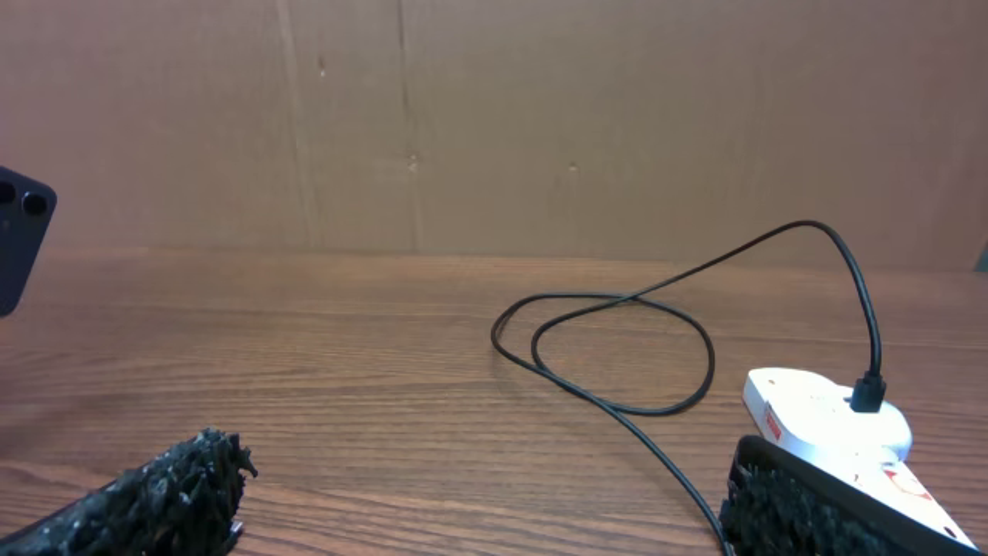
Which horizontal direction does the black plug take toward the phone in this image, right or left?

Left

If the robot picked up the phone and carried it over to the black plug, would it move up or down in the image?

Down

